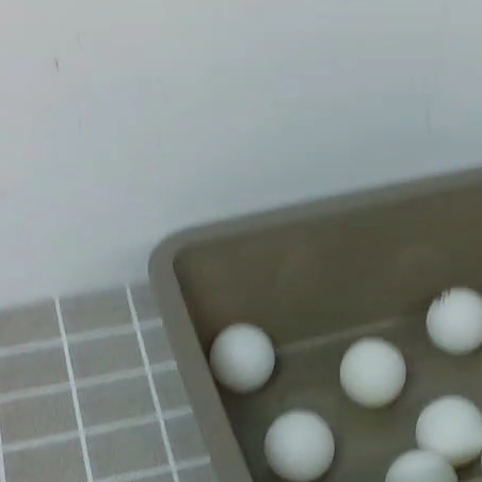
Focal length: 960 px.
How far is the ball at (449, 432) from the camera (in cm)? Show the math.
Real size ≈ 3.5 cm
Opposite edges: (438, 453), (468, 401)
Size in the image = √((468 - 438)² + (453 - 401)²) = 60 px
Distance = focal length × real size / size in the image = 960 × 3.5 / 60 = 56.0 cm
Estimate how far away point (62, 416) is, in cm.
57.6
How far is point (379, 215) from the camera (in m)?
0.578
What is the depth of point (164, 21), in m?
0.520
